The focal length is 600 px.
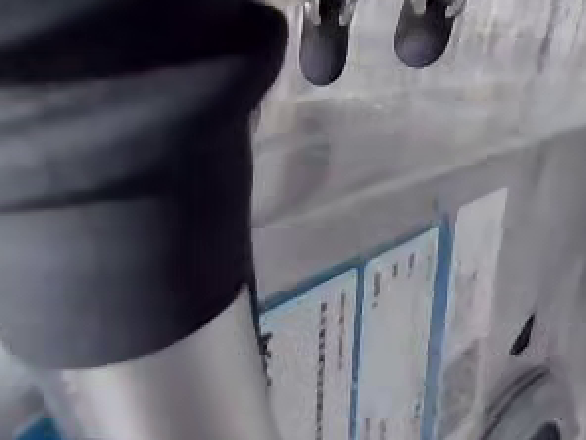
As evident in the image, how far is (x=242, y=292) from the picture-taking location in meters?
0.074

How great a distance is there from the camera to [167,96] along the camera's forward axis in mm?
55

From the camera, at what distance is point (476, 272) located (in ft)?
0.730

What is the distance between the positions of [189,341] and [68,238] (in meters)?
0.020

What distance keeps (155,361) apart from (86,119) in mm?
29

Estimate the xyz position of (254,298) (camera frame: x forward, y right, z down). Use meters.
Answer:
(0.080, -0.005, 0.010)

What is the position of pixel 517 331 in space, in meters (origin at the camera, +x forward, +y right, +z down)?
(0.273, 0.099, 0.049)

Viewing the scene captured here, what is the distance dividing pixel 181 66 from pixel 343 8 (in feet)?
0.440

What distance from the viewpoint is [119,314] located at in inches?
2.47

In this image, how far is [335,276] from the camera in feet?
0.532

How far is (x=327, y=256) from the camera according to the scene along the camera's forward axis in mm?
158

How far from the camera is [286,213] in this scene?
0.152 m

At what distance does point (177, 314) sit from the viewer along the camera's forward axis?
6.7cm

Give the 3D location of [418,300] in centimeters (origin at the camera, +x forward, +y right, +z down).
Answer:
(19.3, 3.9, 2.5)

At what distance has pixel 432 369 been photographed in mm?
211

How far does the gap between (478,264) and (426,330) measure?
38 mm

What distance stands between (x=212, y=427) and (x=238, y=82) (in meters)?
0.042
